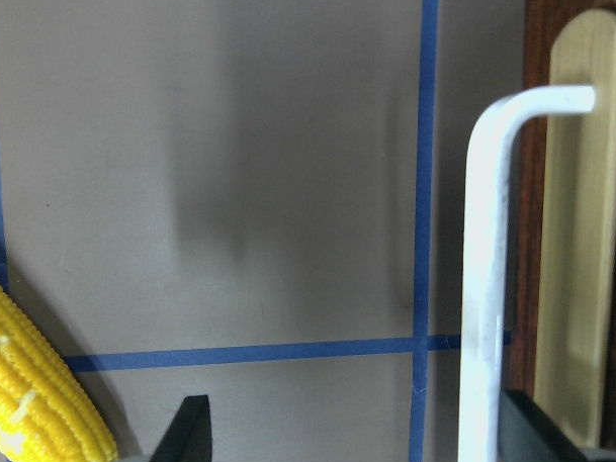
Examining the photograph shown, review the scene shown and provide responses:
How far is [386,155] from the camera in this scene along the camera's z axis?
0.28 meters

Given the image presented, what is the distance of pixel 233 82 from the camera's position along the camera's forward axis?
0.26m

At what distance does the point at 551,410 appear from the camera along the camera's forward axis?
0.577 feet

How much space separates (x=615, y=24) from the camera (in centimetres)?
14.4

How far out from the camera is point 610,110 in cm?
14.6

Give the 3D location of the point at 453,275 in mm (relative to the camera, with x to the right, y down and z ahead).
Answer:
(93, 28, 297)

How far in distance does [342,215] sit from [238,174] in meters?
0.07

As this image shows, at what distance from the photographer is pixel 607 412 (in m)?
0.15

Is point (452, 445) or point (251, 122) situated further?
point (452, 445)

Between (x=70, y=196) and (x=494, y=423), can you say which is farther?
(x=70, y=196)

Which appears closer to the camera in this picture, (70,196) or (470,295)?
(470,295)

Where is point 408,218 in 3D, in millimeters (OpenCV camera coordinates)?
(61, -7, 287)

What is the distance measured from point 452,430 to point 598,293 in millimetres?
194

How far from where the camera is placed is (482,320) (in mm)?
137

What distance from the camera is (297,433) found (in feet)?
0.97

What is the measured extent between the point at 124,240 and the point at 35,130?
0.07 m

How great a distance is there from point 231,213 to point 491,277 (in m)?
0.17

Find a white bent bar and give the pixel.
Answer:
(488, 294)
